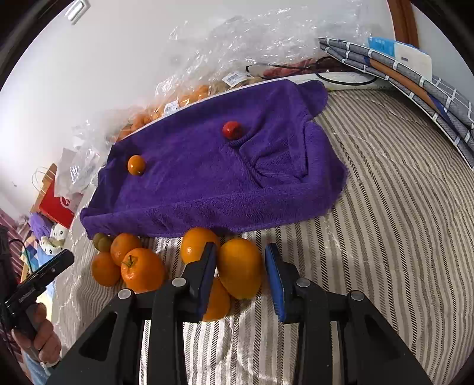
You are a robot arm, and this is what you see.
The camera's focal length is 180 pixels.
### Depth to the small red fruit at pixel (x=233, y=131), please. (Unit: inches) Leave out the unit.
8.1

### Depth to the orange fruit at pixel (x=144, y=273), please. (Unit: inches) Leave out the unit.
4.9

### How wide does the hand have to open to take the small red fruit at pixel (x=233, y=131)? (Unit: inches) Leave out the unit.
0.9

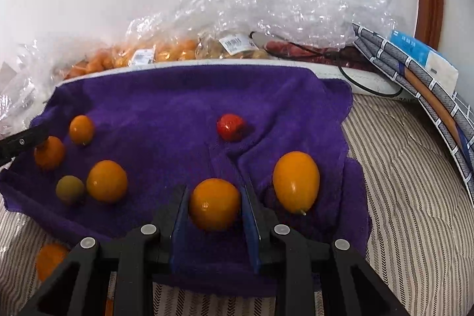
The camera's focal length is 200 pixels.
### Depth to the purple towel at pixel (x=155, y=119), please. (Unit: inches) Leave out the unit.
8.4

### Depth to the small red fruit, please. (Unit: inches) Leave out the unit.
6.6

### How wide does the hand have to open to take the orange at pixel (x=215, y=200)? (Unit: inches) Leave out the unit.
1.1

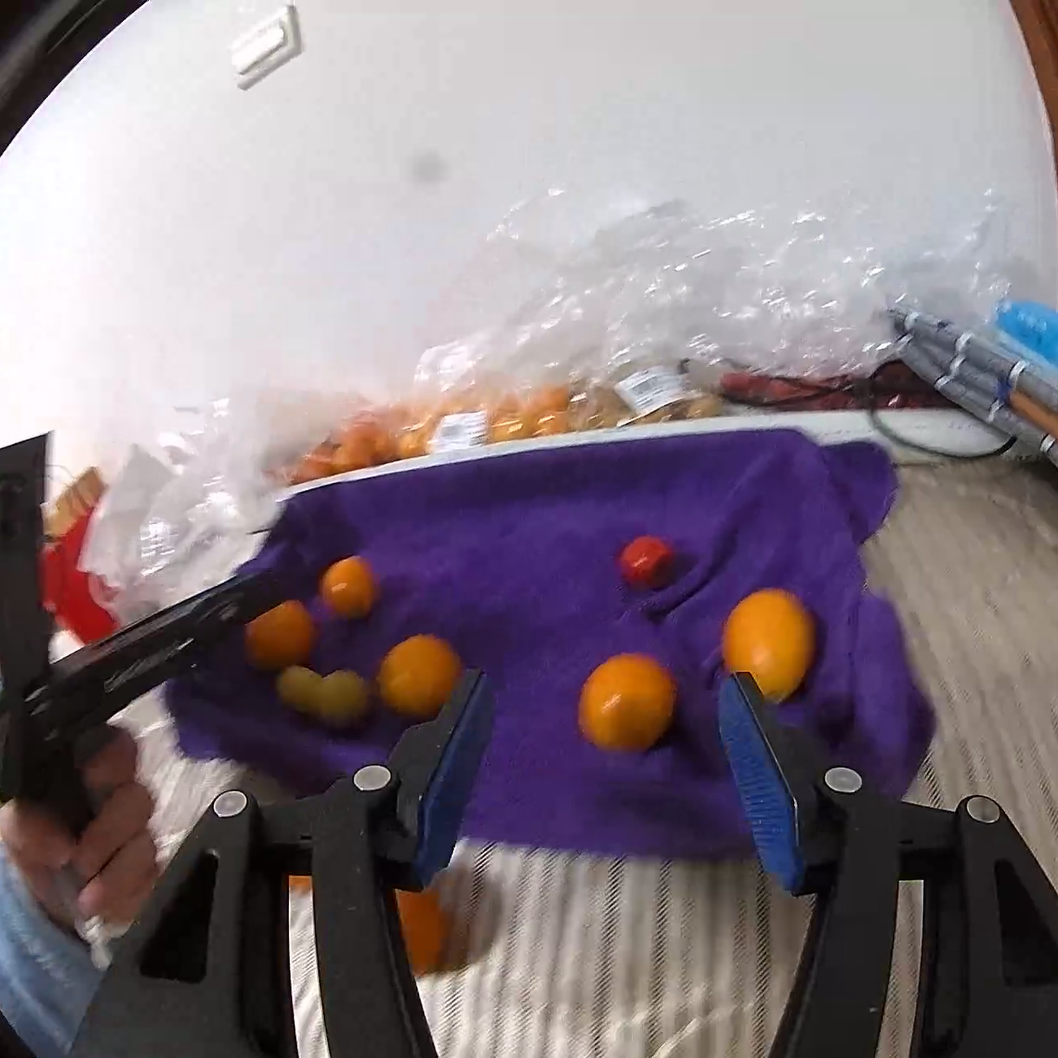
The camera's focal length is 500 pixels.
### Depth to the small red fruit, please. (Unit: inches) Leave out the unit.
8.7

### Depth to the orange at pixel (x=628, y=696), please. (Unit: inches) Leave out the unit.
6.3

